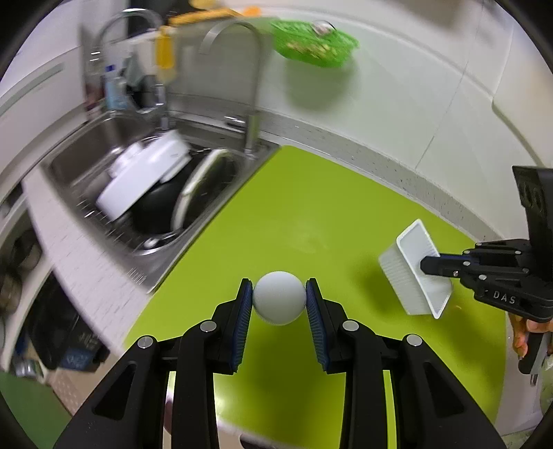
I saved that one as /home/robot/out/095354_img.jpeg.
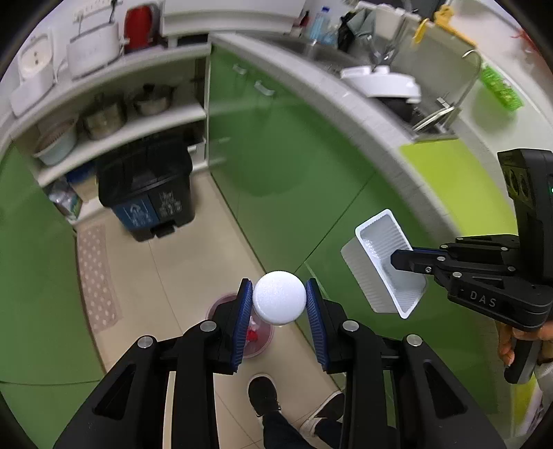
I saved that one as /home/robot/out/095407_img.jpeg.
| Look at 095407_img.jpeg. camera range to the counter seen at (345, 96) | 29 cm |
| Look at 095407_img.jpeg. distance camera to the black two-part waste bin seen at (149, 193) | 69 cm |
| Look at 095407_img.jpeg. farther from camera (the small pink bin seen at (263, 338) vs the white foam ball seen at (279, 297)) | the small pink bin |
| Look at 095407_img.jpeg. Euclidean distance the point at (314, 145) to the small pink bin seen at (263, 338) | 59 cm |
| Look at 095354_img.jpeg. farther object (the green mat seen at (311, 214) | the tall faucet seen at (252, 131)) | the tall faucet |
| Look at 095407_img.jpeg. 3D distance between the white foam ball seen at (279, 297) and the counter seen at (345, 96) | 33 cm |
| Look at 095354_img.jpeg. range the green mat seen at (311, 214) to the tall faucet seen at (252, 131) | 21 cm |
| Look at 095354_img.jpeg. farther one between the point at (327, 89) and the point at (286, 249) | the point at (327, 89) |
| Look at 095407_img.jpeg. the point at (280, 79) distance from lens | 34 cm |
